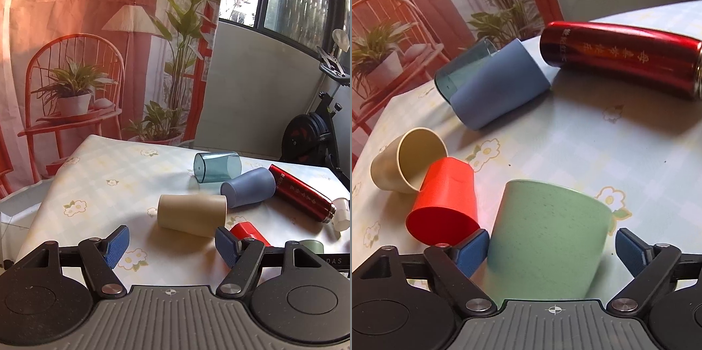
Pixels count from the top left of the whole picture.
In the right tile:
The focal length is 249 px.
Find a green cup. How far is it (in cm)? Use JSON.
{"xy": [547, 237], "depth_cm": 11.5}
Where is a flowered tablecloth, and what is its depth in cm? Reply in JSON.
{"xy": [680, 174], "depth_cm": 18.2}
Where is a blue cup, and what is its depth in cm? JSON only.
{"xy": [500, 88], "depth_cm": 25.2}
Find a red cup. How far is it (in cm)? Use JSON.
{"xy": [444, 207], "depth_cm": 17.4}
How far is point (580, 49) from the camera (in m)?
0.242
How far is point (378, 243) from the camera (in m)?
0.263
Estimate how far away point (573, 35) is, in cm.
24.2
